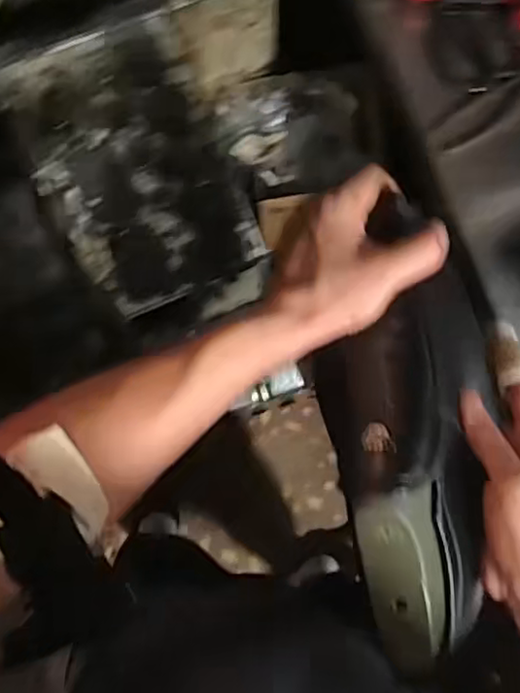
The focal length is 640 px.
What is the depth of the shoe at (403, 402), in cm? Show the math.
Opposite edges: (369, 219), (473, 627)
Real size across the view ≈ 28.5 cm
Size in pixels = √((473 - 369)² + (627 - 219)²) = 421 px
Distance = focal length × real size / size in pixels = 640 × 28.5 / 421 = 43.3 cm
